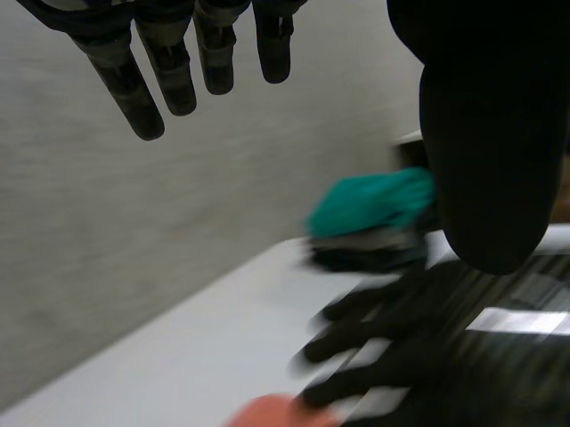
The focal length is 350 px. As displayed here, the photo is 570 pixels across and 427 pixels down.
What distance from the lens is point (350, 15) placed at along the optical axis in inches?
57.84

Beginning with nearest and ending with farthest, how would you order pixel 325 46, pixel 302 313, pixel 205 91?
pixel 302 313
pixel 205 91
pixel 325 46

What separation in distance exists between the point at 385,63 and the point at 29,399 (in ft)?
5.915

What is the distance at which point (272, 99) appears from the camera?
3.457 ft

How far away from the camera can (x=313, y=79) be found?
4.031 ft

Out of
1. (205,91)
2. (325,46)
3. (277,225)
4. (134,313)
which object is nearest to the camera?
(134,313)

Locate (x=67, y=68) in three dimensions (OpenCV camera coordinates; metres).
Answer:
(-0.394, -0.268, 0.624)

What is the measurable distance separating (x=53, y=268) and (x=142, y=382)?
258mm

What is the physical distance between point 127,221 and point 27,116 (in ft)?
0.788

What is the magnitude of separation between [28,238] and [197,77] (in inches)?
19.91

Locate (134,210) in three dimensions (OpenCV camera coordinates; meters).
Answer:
(-0.305, -0.012, 0.701)

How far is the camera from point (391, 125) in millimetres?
1729

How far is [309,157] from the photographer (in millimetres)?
1177

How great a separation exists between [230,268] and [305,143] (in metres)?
0.514

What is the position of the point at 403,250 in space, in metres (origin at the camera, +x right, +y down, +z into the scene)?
(0.203, 0.059, 0.607)

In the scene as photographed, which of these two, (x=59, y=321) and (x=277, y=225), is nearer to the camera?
(x=59, y=321)

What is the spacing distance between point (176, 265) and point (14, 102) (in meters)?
0.409

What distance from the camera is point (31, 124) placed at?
0.576 metres

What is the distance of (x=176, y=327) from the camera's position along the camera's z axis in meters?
0.644

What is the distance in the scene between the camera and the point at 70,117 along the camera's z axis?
62.3cm

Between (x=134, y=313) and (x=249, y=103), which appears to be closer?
(x=134, y=313)

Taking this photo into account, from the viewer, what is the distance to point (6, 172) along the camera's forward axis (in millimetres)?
547

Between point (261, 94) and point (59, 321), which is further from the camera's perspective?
point (261, 94)
